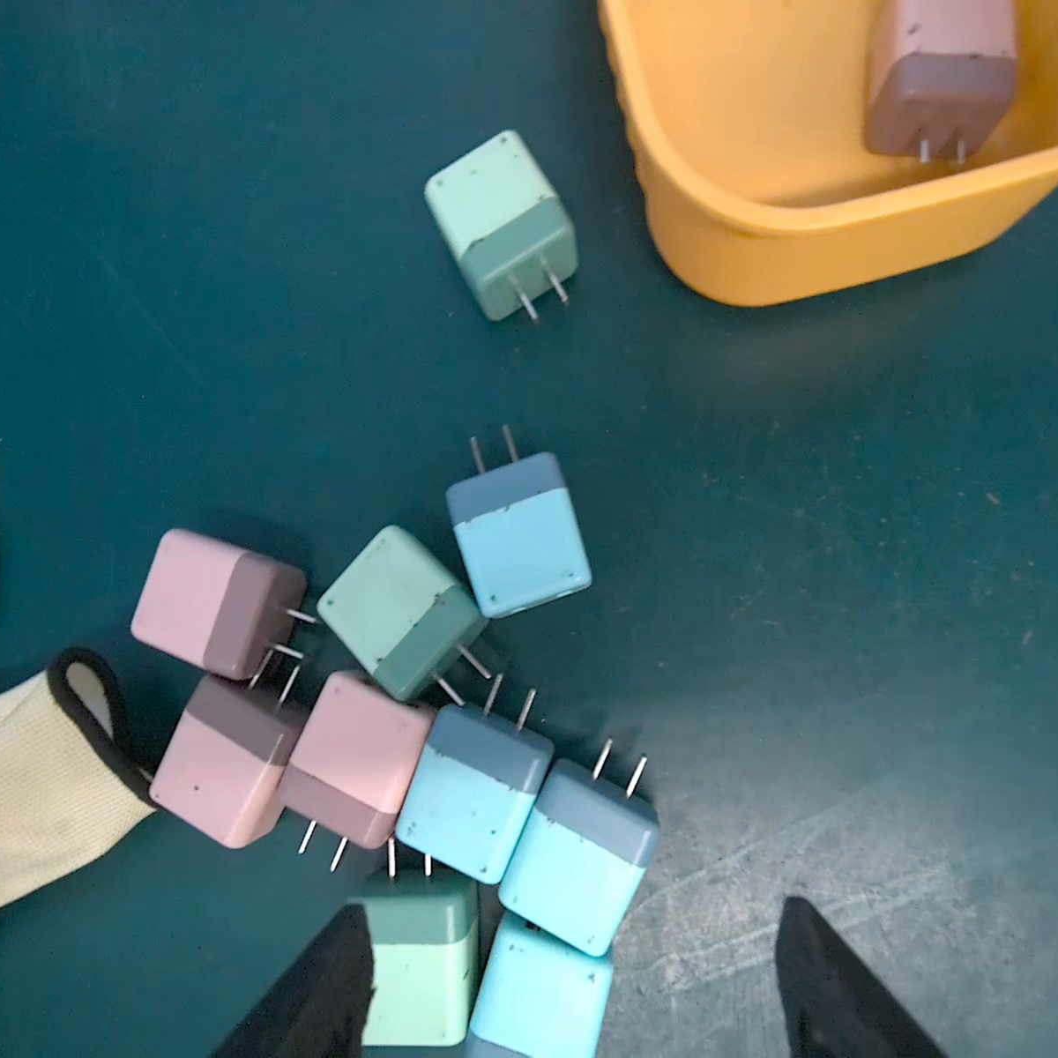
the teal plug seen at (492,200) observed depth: 211mm
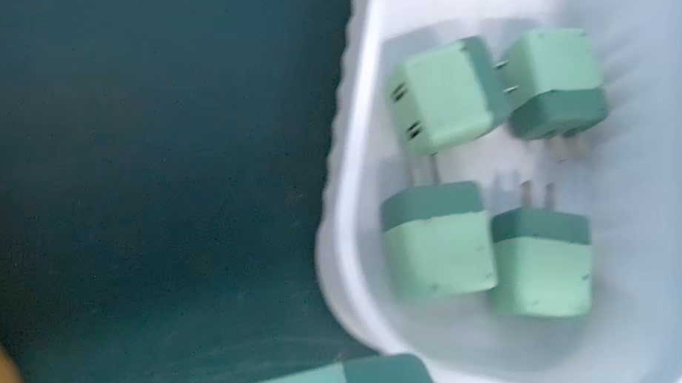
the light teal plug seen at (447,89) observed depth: 219mm
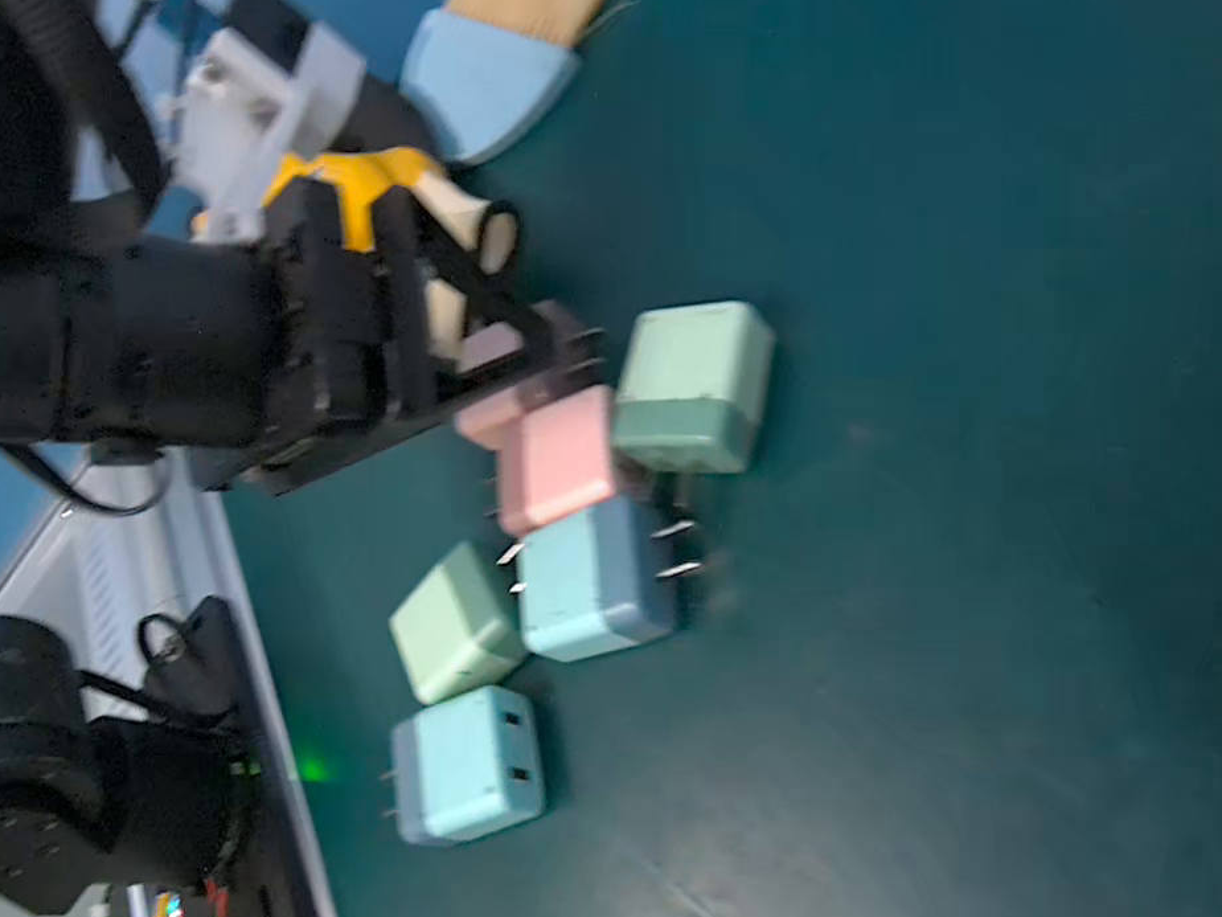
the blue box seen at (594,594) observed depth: 279mm
